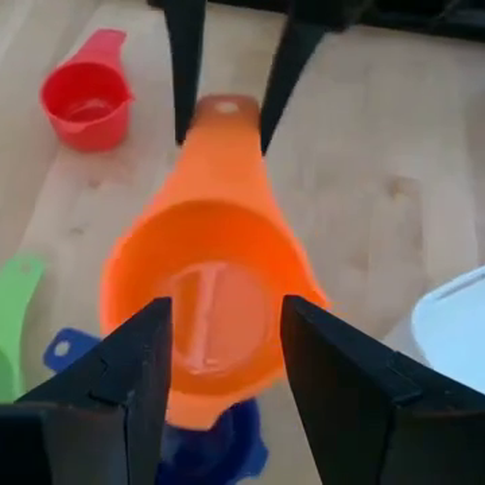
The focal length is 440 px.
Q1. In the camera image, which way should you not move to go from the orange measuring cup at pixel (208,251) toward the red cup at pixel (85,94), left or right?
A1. right

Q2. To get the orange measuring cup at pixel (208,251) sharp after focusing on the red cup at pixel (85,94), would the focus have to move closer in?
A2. yes

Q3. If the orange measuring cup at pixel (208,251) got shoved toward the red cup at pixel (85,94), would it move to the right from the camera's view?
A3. no

